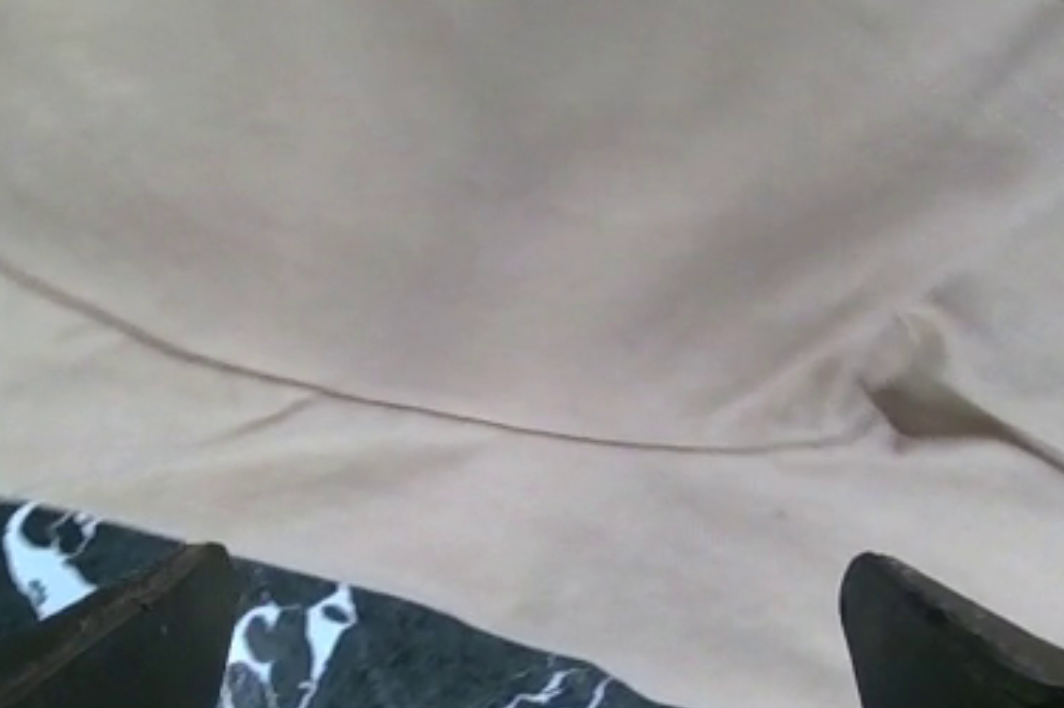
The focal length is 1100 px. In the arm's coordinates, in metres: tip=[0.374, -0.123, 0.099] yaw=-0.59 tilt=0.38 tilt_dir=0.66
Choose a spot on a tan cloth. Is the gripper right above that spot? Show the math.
Tan cloth: at (557, 201)
Where the gripper would land: (493, 341)
Gap right in the image ~ 0.013 m
Gap up in the image ~ 0.028 m
Image right, in the arm's axes = (cos(yaw), sin(yaw)) = (cos(-0.59), sin(-0.59)) = (0.831, -0.556)
Image up, in the arm's axes = (-sin(yaw), cos(yaw)) = (0.556, 0.831)
Move = gap right * image right + gap up * image up = 0.013 * (0.831, -0.556) + 0.028 * (0.556, 0.831) = (0.026, 0.016) m
New position = tip + move = (0.374, -0.123) + (0.026, 0.016) = (0.400, -0.107) m
Length of the move = sqrt(0.026**2 + 0.016**2) = 0.031 m
Lined up (within 0.02 m)? 0.031 >= 0.02, so no
